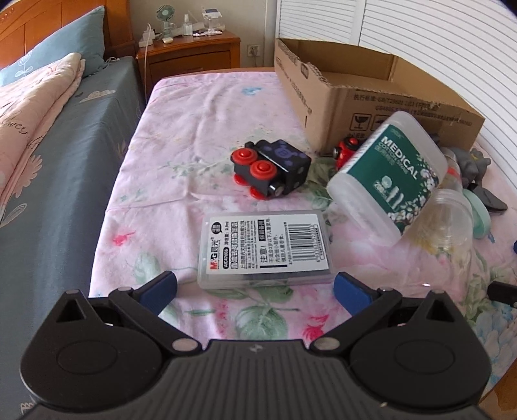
What's nearer the camera in this picture, the box at [342, 89] or the wooden nightstand?
The box
What depth would a depth sensor at the camera report for the black toy train car? Round it.
Around 18 cm
Estimate the real-world distance between the box at [342, 89] and the wooden nightstand at [191, 54]. Round it.
Around 100 cm
Is the black toy train car's width bigger than 5 cm? (Y/N)
Y
